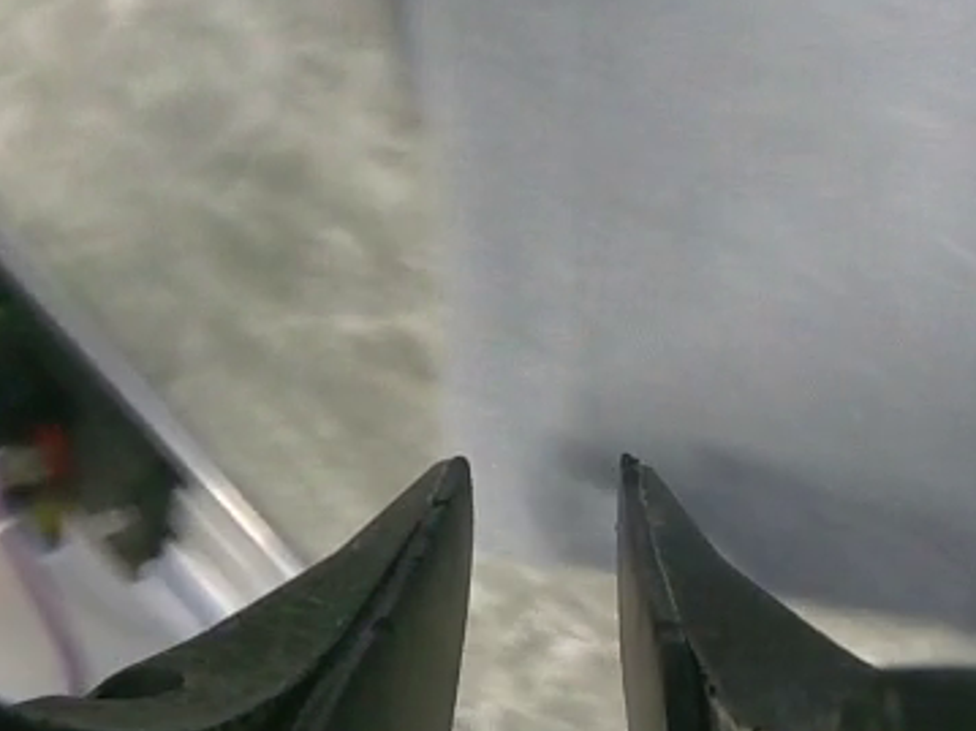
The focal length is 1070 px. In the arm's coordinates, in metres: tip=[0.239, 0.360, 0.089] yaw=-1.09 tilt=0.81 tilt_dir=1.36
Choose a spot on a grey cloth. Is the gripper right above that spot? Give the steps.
Grey cloth: pixel (922, 85)
Going straight down, the gripper lands at: (807, 331)
Error right in the image ≈ 0.020 m
Error up in the image ≈ 0.048 m
Image right, in the arm's axes = (cos(yaw), sin(yaw)) = (cos(-1.09), sin(-1.09)) = (0.462, -0.887)
Image up, in the arm's axes = (-sin(yaw), cos(yaw)) = (0.887, 0.462)
Move = error right × image right + error up × image up = 0.020 × (0.462, -0.887) + 0.048 × (0.887, 0.462) = (0.052, 0.004) m
Goal = tip + move = (0.239, 0.360) + (0.052, 0.004) = (0.291, 0.364) m
Length of the move = √(0.052² + 0.004²) = 0.052 m
Lined up (within 0.02 m)? 0.052 ≥ 0.02, so no
